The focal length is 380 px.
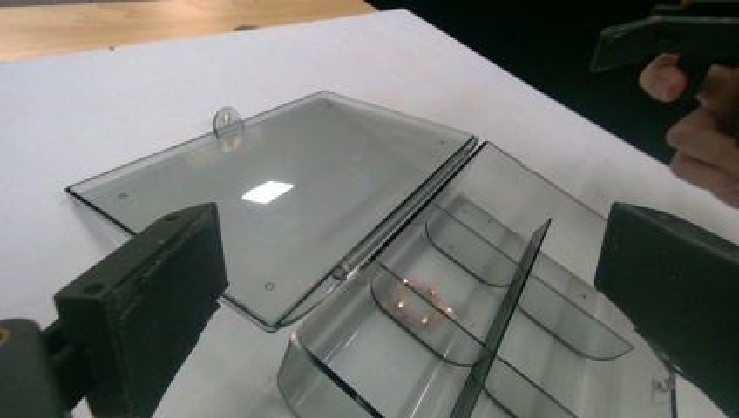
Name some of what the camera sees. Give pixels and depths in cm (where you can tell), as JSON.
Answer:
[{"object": "box", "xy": [513, 279], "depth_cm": 20.2}, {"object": "ring", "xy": [422, 303]}]

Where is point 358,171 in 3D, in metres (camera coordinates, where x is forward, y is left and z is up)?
(0.247, 0.007, 0.025)

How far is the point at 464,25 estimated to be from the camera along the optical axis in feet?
2.450

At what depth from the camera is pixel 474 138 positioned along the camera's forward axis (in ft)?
0.781

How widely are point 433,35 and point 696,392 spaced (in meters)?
0.450

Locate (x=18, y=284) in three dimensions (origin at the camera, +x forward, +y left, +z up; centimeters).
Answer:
(13.8, 12.9, -2.8)

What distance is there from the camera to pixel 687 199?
0.399 m

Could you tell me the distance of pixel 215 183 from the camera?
7.95 inches

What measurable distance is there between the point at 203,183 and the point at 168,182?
1.6 centimetres

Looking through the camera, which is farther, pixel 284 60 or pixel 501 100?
pixel 501 100

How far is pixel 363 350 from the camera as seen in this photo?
0.163 metres

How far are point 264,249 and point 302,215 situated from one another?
0.032 meters

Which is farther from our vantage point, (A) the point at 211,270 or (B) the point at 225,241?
(B) the point at 225,241

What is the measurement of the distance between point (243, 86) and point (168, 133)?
7.7 centimetres

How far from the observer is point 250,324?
15.6 centimetres

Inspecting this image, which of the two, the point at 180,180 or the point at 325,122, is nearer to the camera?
the point at 180,180

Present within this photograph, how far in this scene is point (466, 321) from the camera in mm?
193

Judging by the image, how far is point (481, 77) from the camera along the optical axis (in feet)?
1.471
